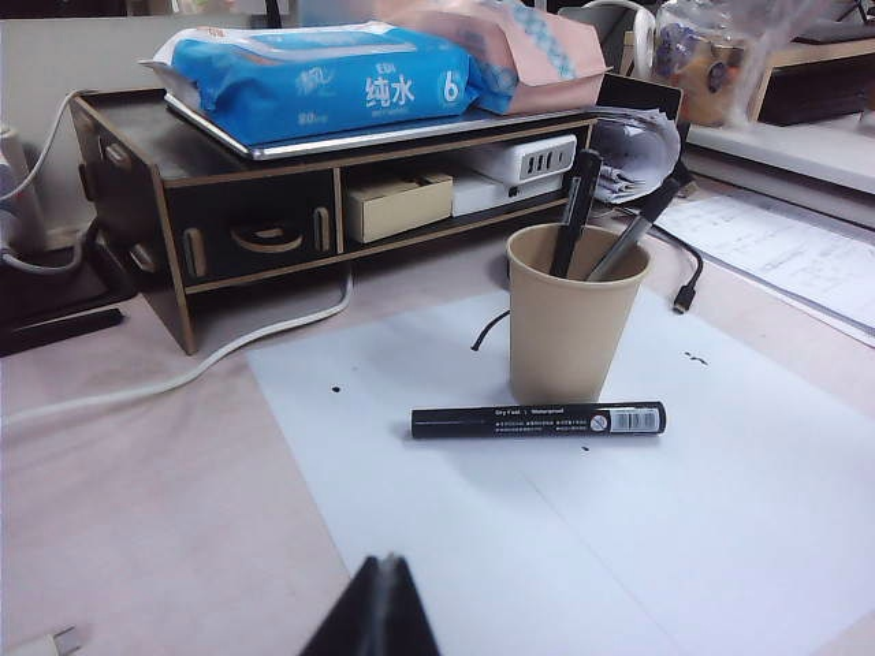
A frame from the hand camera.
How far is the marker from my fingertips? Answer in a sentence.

The distance separating the marker from the fingertips is 243 millimeters.

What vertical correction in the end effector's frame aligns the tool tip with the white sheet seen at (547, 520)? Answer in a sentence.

The up/down offset of the white sheet seen at (547, 520) from the tool axis, in gripper coordinates, is 139 millimeters down.

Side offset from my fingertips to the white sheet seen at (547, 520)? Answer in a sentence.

The lateral shift required before the jaws line up with the white sheet is 54 millimeters to the right.

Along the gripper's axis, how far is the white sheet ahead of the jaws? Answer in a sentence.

In the gripper's forward direction, the gap from the tips to the white sheet measures 147 millimeters.

